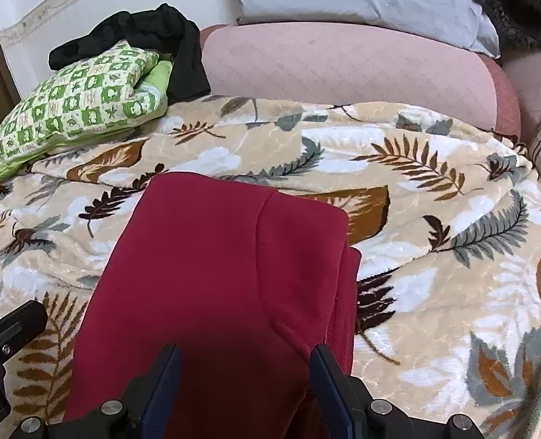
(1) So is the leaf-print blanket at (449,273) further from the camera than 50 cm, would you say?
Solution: No.
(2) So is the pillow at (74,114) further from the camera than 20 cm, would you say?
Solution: Yes.
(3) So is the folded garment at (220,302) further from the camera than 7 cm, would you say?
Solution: Yes.
